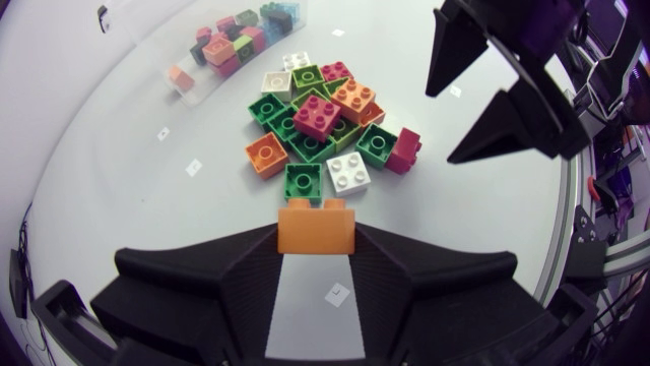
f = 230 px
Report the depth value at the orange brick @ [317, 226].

From the viewpoint of this photo, the orange brick @ [317, 226] is 9.3 centimeters away.

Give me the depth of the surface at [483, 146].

From the lens, the surface at [483, 146] is about 11.2 centimeters away.

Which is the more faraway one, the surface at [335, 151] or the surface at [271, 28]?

Of the surface at [335, 151] and the surface at [271, 28], the camera is farther from the surface at [271, 28].

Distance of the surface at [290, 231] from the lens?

Judging by eye, the surface at [290, 231] is 9.3 centimeters from the camera.

